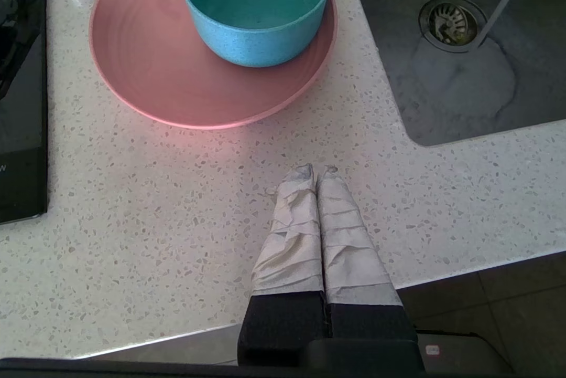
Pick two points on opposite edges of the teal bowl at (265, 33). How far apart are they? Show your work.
Real size ≈ 9.5 cm
Endpoints: (198, 33), (316, 33)
Size in the image = 316 - 198 = 118 px
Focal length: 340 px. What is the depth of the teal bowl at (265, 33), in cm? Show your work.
Distance = focal length · real size / size in the image = 340 · 9.5 / 118 = 27.4 cm
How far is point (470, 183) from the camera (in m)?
0.278
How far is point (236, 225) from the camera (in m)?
0.265
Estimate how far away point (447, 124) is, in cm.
29.4
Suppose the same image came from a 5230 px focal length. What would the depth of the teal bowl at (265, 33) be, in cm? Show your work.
Distance = focal length · real size / size in the image = 5230 · 9.5 / 118 = 421.1 cm
